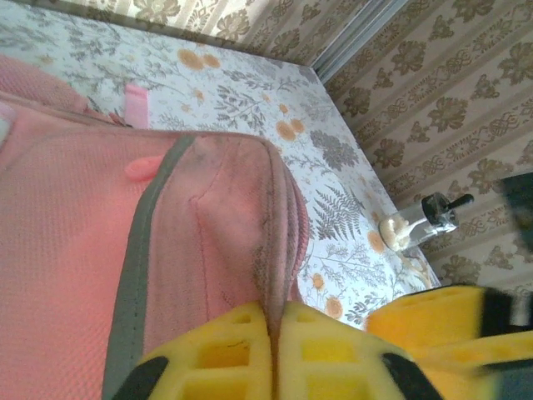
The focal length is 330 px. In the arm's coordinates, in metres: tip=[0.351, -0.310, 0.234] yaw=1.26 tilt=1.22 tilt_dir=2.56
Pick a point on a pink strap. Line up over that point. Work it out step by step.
Pink strap: at (136, 112)
Going straight down, the gripper lands: below the image
Offset right in the image ≈ -0.049 m
Offset up in the image ≈ 0.275 m
Image right, in the arm's axes = (cos(yaw), sin(yaw)) = (cos(1.26), sin(1.26)) = (0.306, 0.952)
Image up, in the arm's axes = (-sin(yaw), cos(yaw)) = (-0.952, 0.306)
Move = offset right × image right + offset up × image up = -0.049 × (0.306, 0.952) + 0.275 × (-0.952, 0.306) = (-0.277, 0.038) m
Target = tip + move = (0.351, -0.310) + (-0.277, 0.038) = (0.074, -0.272) m
Length of the move = √((-0.277)² + 0.038²) = 0.280 m
Lined up before the move (within 0.02 m)? 0.280 ≥ 0.02, so no
